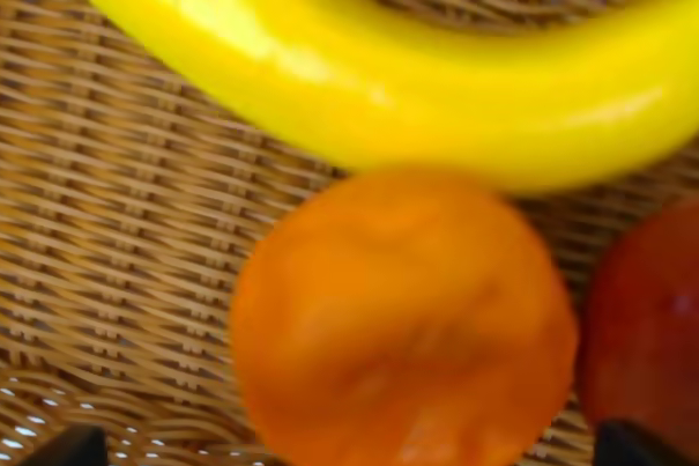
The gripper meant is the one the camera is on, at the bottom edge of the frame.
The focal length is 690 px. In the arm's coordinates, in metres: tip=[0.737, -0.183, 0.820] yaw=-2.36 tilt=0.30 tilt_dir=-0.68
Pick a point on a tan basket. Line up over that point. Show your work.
Tan basket: at (117, 197)
Going straight down, the gripper lands at: (351, 357)
Gap right in the image: about -0.070 m
Gap up in the image: about 0.049 m
Image right, in the arm's axes = (cos(yaw), sin(yaw)) = (cos(-2.36), sin(-2.36)) = (-0.710, -0.704)
Image up, in the arm's axes = (-sin(yaw), cos(yaw)) = (0.704, -0.710)
Move = gap right * image right + gap up * image up = -0.070 * (-0.710, -0.704) + 0.049 * (0.704, -0.710) = (0.084, 0.014) m
Target = tip + move = (0.737, -0.183) + (0.084, 0.014) = (0.821, -0.169) m
Length of the move = sqrt(0.084^2 + 0.014^2) = 0.085 m
Lined up before the move (within 0.02 m)? 0.085 >= 0.02, so no
